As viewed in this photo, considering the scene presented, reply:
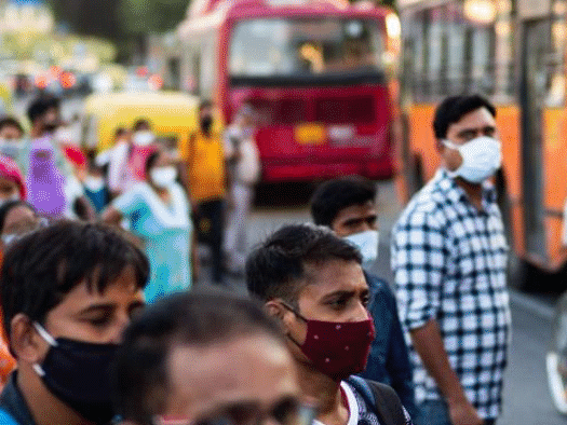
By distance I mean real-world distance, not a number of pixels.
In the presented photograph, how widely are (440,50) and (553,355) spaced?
886 cm

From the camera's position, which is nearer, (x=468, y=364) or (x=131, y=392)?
(x=131, y=392)

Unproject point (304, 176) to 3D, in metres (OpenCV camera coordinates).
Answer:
(0.29, -0.51, 25.78)

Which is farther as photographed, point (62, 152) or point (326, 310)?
point (62, 152)

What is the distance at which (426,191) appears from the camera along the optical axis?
19.5 feet

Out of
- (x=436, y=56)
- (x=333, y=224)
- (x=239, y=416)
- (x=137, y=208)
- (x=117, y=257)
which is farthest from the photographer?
(x=436, y=56)

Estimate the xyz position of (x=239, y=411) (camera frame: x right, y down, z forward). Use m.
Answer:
(-0.05, 0.23, 2.08)

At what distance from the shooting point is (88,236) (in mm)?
2898

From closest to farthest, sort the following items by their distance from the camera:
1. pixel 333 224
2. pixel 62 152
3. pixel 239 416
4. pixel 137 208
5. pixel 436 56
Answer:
pixel 239 416, pixel 333 224, pixel 137 208, pixel 62 152, pixel 436 56

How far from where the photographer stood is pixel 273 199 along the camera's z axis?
2803cm

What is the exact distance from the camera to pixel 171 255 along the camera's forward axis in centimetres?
1135

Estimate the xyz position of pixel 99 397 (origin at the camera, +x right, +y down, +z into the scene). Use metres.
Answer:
(-0.29, 0.29, 2.85)

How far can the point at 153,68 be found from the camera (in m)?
79.0

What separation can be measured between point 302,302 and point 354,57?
22781 mm

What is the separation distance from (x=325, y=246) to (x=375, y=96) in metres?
22.5

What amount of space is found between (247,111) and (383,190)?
31.6ft

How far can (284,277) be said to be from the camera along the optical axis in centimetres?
383

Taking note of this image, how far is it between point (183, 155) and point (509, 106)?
3029 millimetres

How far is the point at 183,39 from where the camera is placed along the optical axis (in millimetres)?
31366

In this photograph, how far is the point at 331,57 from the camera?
26.3m

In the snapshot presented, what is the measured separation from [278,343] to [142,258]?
0.83 m

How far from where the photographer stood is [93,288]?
9.43 feet

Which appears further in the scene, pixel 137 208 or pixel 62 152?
pixel 62 152
